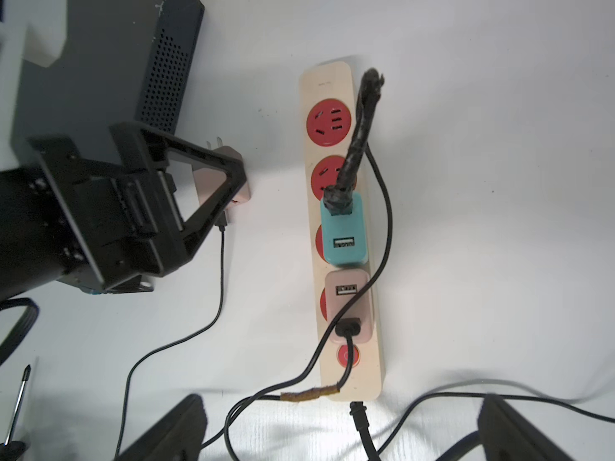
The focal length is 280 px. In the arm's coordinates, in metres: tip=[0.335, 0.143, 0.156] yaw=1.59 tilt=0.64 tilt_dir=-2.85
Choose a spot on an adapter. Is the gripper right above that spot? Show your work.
Adapter: pixel (343, 227)
Where the gripper would land: (372, 346)
Gap right in the picture ≈ -0.012 m
Gap up in the picture ≈ 0.072 m
Picture right, in the arm's axes = (cos(yaw), sin(yaw)) = (cos(1.59), sin(1.59)) = (-0.019, 1.000)
Picture up, in the arm's axes = (-sin(yaw), cos(yaw)) = (-1.000, -0.019)
Move = gap right * picture right + gap up * picture up = -0.012 * (-0.019, 1.000) + 0.072 * (-1.000, -0.019) = (-0.072, -0.013) m
New position = tip + move = (0.335, 0.143) + (-0.072, -0.013) = (0.263, 0.130) m
Distance to move = sqrt((-0.072)^2 + (-0.013)^2) = 0.073 m
Lined up (within 0.02 m)? 0.073 >= 0.02, so no
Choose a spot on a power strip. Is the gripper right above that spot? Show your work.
Power strip: pixel (326, 82)
Where the gripper would land: (372, 346)
Gap right in the picture ≈ -0.035 m
Gap up in the picture ≈ 0.196 m
Picture right, in the arm's axes = (cos(yaw), sin(yaw)) = (cos(1.59), sin(1.59)) = (-0.019, 1.000)
Picture up, in the arm's axes = (-sin(yaw), cos(yaw)) = (-1.000, -0.019)
Move = gap right * picture right + gap up * picture up = -0.035 * (-0.019, 1.000) + 0.196 * (-1.000, -0.019) = (-0.195, -0.039) m
New position = tip + move = (0.335, 0.143) + (-0.195, -0.039) = (0.140, 0.104) m
Distance to move = sqrt((-0.195)^2 + (-0.039)^2) = 0.199 m
Lined up (within 0.02 m)? 0.199 >= 0.02, so no
